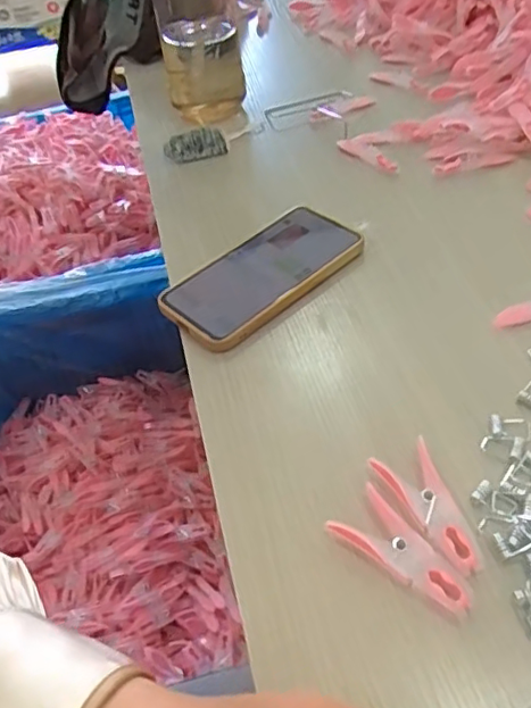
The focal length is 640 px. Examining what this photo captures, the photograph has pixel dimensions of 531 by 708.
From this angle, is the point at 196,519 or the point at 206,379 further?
the point at 196,519

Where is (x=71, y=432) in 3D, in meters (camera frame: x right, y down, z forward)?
(-0.305, 0.123, 1.012)

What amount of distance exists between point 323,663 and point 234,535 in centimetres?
7.8

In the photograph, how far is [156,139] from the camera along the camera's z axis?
2.211 ft

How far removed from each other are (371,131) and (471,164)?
11.4 cm

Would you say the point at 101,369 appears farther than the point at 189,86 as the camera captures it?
Yes

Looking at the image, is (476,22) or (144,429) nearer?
(476,22)

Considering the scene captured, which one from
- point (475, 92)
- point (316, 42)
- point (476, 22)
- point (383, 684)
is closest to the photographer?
point (383, 684)

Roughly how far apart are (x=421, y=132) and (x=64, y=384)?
0.762 meters

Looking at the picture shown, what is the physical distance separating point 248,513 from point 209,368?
0.112 metres

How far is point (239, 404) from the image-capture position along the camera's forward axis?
419mm

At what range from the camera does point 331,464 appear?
0.371 metres

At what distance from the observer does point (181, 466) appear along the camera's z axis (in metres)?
0.968

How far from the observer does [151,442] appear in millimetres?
1004

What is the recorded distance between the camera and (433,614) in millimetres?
311

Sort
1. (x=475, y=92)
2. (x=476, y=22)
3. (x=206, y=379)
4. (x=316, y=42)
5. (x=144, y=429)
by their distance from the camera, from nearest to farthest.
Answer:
1. (x=206, y=379)
2. (x=475, y=92)
3. (x=476, y=22)
4. (x=316, y=42)
5. (x=144, y=429)

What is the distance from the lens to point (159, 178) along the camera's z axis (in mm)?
598

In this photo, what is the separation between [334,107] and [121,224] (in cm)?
60.4

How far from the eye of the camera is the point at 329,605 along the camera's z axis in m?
0.321

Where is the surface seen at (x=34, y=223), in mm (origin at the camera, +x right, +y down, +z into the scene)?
(-408, -231, 1142)

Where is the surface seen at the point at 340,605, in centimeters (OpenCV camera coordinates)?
(3.8, 12.6, 32.1)

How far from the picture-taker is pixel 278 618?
32.0 centimetres

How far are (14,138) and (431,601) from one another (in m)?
1.301
